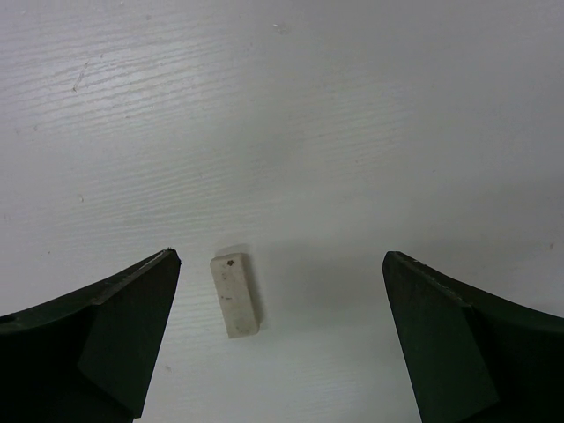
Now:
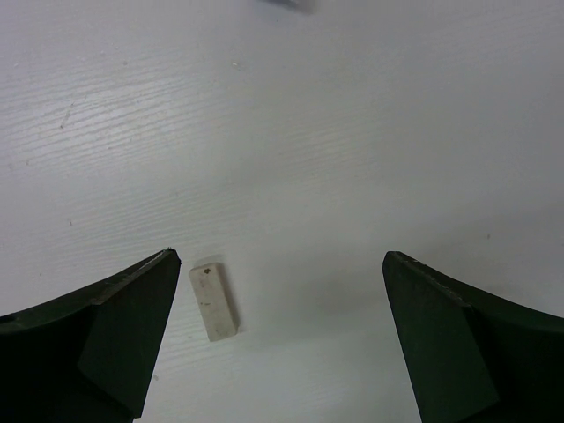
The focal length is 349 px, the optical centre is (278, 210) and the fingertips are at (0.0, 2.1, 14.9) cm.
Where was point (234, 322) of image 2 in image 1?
[257, 318]
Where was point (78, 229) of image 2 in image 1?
[90, 206]
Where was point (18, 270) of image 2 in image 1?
[25, 247]
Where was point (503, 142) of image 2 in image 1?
out of view
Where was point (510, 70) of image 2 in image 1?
out of view
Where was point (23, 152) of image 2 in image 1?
[31, 116]
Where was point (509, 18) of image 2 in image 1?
out of view
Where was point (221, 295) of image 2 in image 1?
[244, 290]
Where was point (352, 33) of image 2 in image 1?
out of view
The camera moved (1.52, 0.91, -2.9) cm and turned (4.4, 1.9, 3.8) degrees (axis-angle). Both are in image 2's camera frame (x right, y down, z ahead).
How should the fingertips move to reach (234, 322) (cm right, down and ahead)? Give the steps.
In image 1: (257, 318)
Lens distortion: small
Corrected for the turn = (257, 318) rotated by (-4.4, -1.9, -3.8) degrees = (253, 350)
Parallax in y = 350 − 322 = 28 px
Pixels from centre = 350 − 210 = 140 px
Depth = (focal length × move down − pixels from centre × move ahead) ÷ parallax = (349 × 0.91 − 140 × (-2.9)) ÷ 28 = (317.59 − (-406)) ÷ 28 = 723.59 ÷ 28 = 25.8 cm
Right of the camera = (x − centre x) × depth ÷ focal length = (234 − 278) × 25.8 ÷ 349 = -3.3 cm
Down from the camera = (y − centre y) × depth ÷ focal length = (322 − 210) × 25.8 ÷ 349 = 8.3 cm
Offset = (right, down, depth) − fingertips = (-3.3, 8.3, 25.8) − (0.0, 2.1, 14.9) = (-3.3, 6.2, 10.9) cm
If I closed now, would that point be between the fingertips? no
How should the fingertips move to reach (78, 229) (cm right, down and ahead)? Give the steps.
In image 1: (90, 206)
Lens distortion: small
Corrected for the turn = (90, 206) rotated by (-4.4, -1.9, -3.8) degrees = (75, 246)
Parallax in y = 246 − 229 = 17 px
Pixels from centre = 246 − 210 = 36 px
Depth = (focal length × move down − pixels from centre × move ahead) ÷ parallax = (349 × 0.91 − 36 × (-2.9)) ÷ 17 = (317.59 − (-104.4)) ÷ 17 = 421.99 ÷ 17 = 24.8 cm
Right of the camera ≈ -14.4 cm
Down from the camera ≈ 1.4 cm
Offset = (right, down, depth) − fingertips = (-14.4, 1.4, 24.8) − (0.0, 2.1, 14.9) = (-14.4, -0.7, 9.9) cm
If I closed now, would that point be between the fingertips? no
